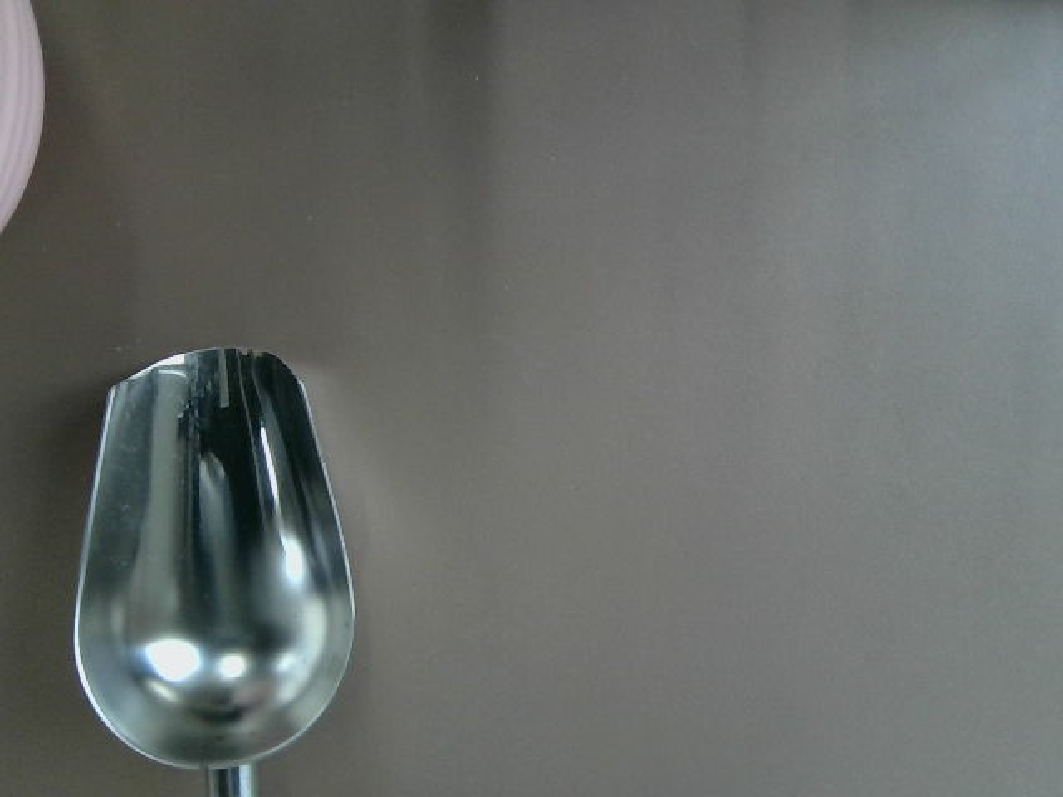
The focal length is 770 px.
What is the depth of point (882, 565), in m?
0.33
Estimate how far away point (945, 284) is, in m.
0.31
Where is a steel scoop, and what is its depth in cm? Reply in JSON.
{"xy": [215, 563], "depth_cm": 28.1}
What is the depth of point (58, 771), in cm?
31.0
